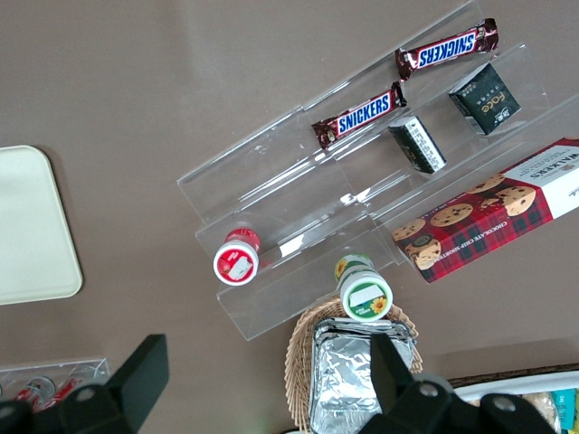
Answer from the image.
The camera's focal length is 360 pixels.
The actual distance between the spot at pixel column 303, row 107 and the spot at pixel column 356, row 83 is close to 8.6 centimeters.
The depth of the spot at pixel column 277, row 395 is 66.0 centimeters.
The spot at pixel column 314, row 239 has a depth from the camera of 55.5 centimeters.
